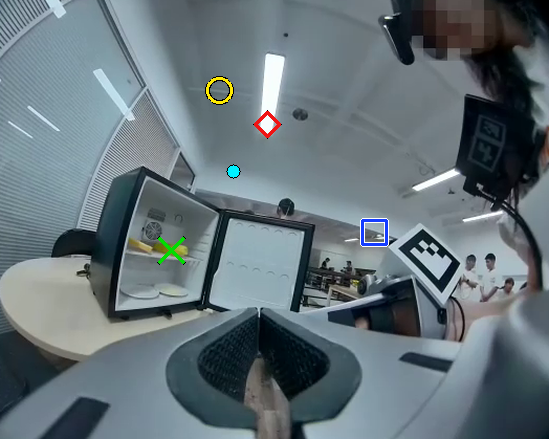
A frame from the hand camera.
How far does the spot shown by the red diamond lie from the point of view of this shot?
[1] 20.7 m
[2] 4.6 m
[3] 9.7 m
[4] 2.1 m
[4]
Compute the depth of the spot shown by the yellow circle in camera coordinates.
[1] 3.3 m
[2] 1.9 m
[2]
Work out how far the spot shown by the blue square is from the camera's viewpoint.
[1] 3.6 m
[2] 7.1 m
[1]
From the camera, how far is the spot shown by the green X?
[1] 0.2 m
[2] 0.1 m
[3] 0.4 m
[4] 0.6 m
[4]
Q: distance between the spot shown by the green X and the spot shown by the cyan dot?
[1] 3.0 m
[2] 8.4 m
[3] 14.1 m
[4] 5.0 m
[1]
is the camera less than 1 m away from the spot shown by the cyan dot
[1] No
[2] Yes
[1]
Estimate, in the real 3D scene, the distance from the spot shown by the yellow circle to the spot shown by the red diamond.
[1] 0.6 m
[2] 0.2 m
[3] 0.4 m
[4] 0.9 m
[4]
